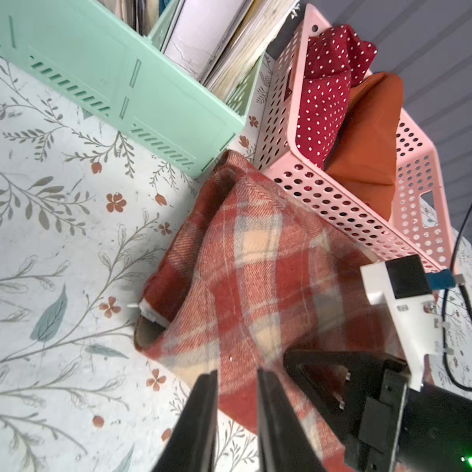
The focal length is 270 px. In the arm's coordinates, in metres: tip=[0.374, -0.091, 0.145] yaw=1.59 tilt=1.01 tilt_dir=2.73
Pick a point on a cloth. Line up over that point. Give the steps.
Cloth: at (340, 56)
Going straight down, the gripper lands at: (137, 371)
Error right in the image ≈ 0.186 m
Error up in the image ≈ 0.342 m
Image right, in the arm's axes = (cos(yaw), sin(yaw)) = (cos(1.59), sin(1.59)) = (-0.019, 1.000)
Image up, in the arm's axes = (-sin(yaw), cos(yaw)) = (-1.000, -0.019)
Move = error right × image right + error up × image up = 0.186 × (-0.019, 1.000) + 0.342 × (-1.000, -0.019) = (-0.346, 0.180) m
Goal = tip + move = (0.374, -0.091) + (-0.346, 0.180) = (0.028, 0.089) m
Length of the move = √((-0.346)² + 0.180²) = 0.390 m
Lined up already (within 0.02 m)? 0.390 ≥ 0.02, so no
